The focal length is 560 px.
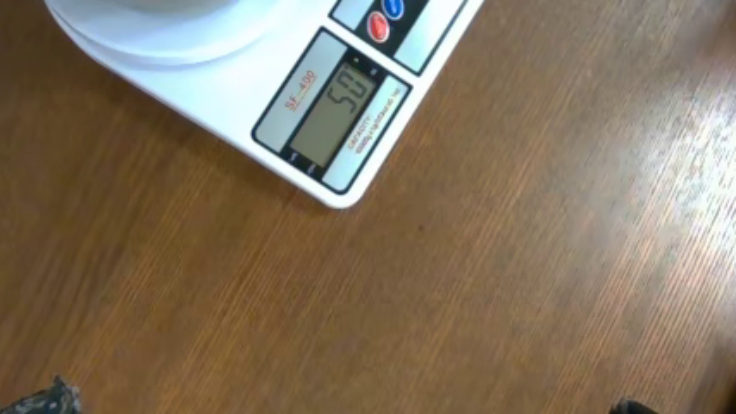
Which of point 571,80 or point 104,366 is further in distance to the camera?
point 571,80

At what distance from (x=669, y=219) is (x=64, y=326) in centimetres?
32.0

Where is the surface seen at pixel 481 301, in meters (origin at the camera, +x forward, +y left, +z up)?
(0.290, -0.058, -0.049)

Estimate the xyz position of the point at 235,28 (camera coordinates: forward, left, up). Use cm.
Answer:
(26.7, 6.3, 8.5)

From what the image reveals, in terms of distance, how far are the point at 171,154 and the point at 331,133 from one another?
8.6 centimetres

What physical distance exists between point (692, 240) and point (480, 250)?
115mm

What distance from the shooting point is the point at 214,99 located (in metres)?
0.273

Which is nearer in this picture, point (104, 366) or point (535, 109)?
point (104, 366)

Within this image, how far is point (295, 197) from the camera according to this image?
29.2 centimetres

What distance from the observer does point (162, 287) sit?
0.921 feet

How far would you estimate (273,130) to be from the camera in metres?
0.276

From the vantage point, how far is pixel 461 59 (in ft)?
1.014

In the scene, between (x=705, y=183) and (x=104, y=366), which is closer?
(x=104, y=366)

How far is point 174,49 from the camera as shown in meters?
0.263

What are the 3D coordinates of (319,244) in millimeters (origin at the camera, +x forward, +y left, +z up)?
(289, 25, -19)

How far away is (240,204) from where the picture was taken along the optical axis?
0.290 m

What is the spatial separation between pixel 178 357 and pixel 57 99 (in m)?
0.151

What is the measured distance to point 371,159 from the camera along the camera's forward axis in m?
0.282

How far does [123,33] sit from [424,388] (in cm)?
22.6

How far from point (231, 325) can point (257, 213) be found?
0.059 meters

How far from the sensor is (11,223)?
0.281m
